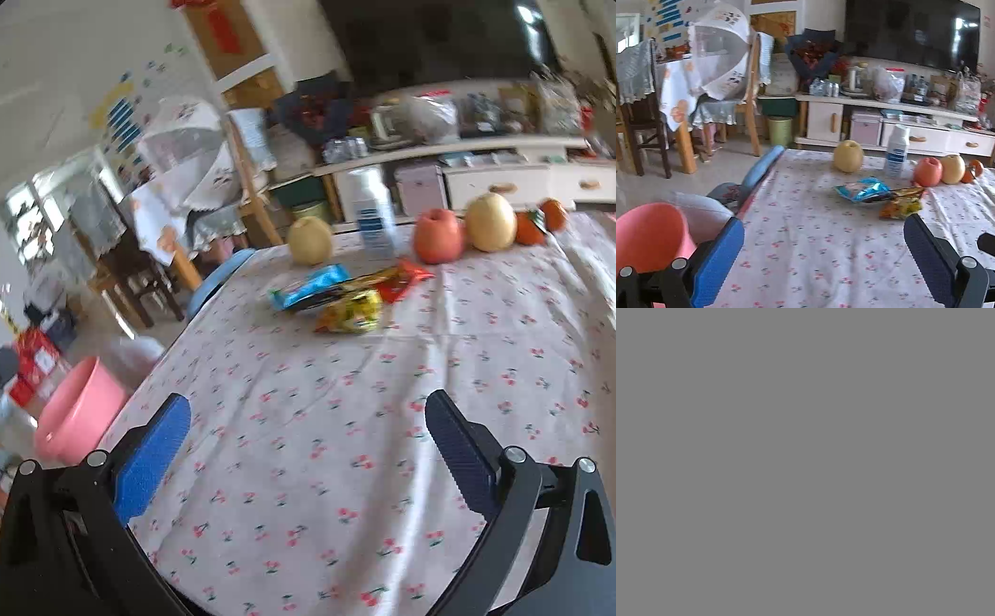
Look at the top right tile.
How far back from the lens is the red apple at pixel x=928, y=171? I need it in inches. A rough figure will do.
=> 18 inches or so.
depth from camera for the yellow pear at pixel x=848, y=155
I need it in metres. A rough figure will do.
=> Somewhere near 0.51 metres.
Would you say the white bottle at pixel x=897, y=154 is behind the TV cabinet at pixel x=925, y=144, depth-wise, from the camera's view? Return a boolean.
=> False
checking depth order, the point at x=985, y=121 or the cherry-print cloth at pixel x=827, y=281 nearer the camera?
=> Going with the cherry-print cloth at pixel x=827, y=281.
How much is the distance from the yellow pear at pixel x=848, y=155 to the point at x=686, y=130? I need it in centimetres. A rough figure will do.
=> Straight line: 120 centimetres.
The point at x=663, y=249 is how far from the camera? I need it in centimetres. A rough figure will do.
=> 33 centimetres or so.
